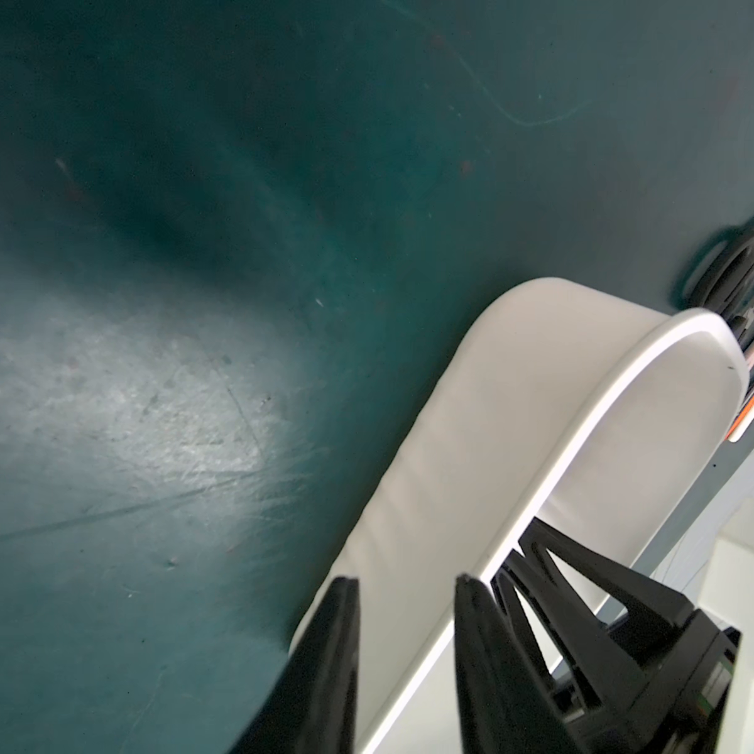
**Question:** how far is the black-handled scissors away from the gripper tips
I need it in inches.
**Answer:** 11 inches in a straight line.

